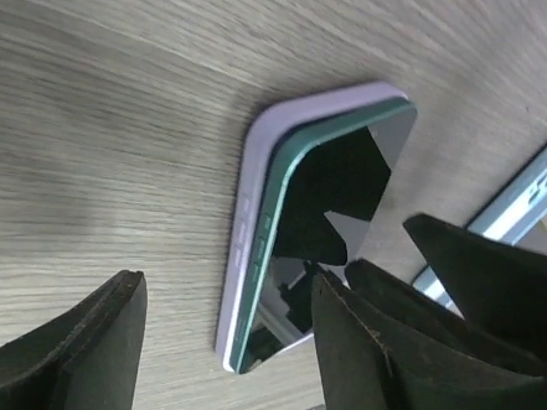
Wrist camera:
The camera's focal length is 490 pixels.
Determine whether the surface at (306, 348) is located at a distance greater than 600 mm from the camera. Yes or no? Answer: No.
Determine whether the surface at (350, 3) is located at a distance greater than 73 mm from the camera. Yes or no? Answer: Yes.
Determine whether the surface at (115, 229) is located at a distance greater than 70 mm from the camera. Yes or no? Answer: Yes.
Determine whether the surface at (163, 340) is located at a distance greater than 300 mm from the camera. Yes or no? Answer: No.
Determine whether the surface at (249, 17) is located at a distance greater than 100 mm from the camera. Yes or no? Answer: Yes.
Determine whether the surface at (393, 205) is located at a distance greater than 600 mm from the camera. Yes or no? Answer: No.
